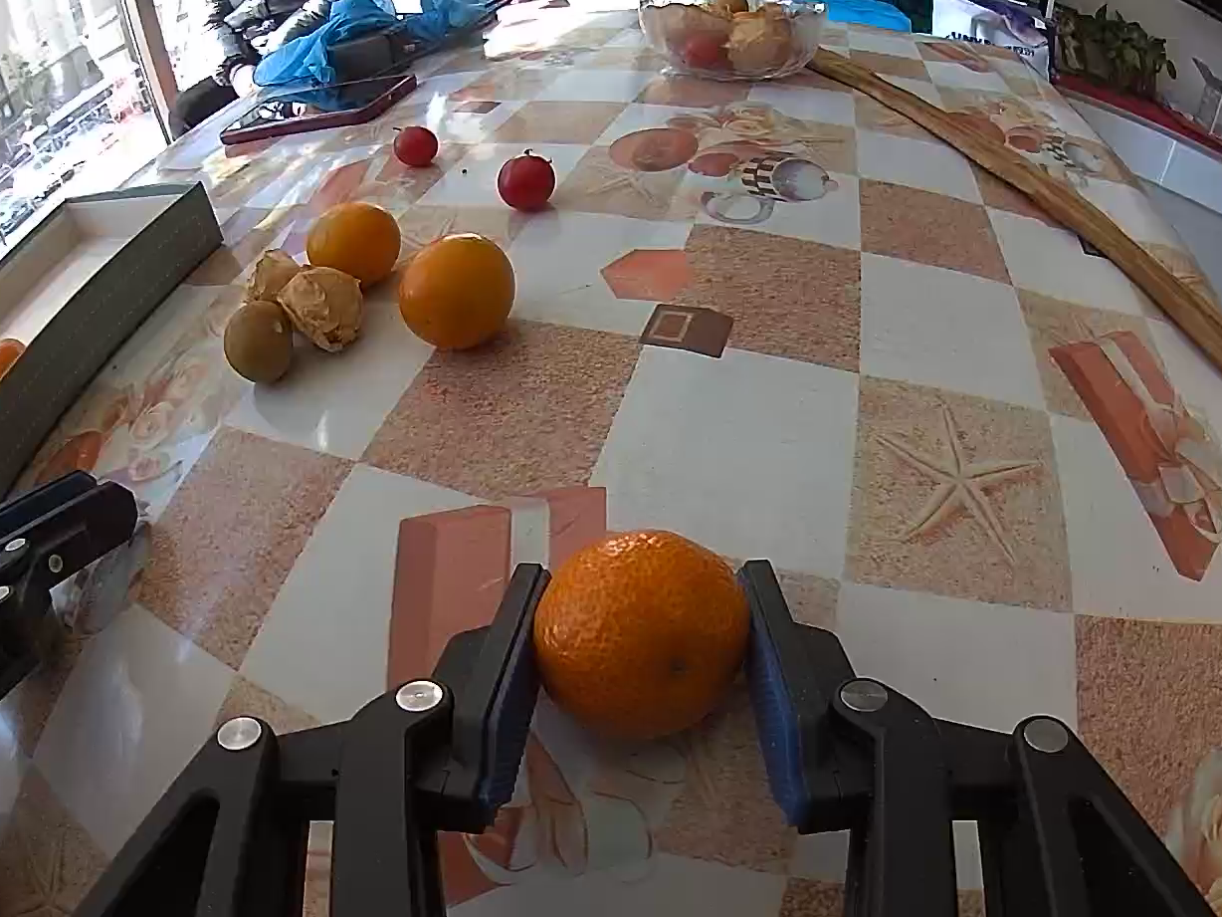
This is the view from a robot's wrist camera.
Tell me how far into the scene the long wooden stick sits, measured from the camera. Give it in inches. 7.1 inches
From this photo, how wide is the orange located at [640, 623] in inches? 1.4 inches
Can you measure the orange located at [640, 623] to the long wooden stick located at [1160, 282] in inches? 9.7 inches
